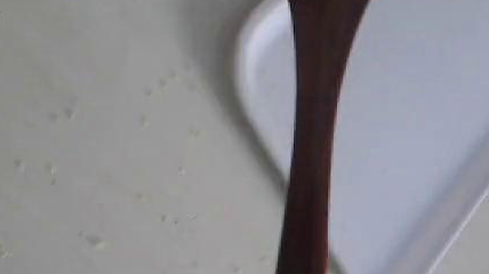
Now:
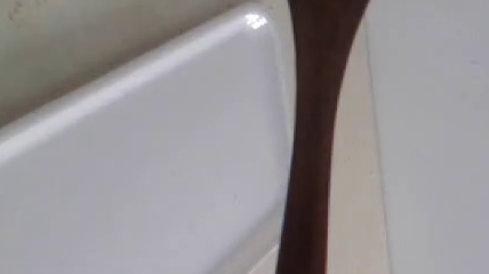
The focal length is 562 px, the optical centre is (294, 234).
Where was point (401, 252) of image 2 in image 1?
out of view
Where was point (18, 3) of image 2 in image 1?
out of view
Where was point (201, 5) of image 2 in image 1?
out of view
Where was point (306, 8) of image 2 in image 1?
moved
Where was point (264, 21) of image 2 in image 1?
out of view
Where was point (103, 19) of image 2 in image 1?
out of view
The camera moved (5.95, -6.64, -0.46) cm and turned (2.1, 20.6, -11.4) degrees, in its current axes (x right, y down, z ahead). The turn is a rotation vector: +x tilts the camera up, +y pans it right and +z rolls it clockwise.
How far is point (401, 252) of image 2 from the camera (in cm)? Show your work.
Match in image 1: out of view, so can't triangulate
Depth ~ 70.9 cm
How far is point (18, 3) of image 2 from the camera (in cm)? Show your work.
Match in image 1: out of view, so can't triangulate
Depth ~ 25.5 cm
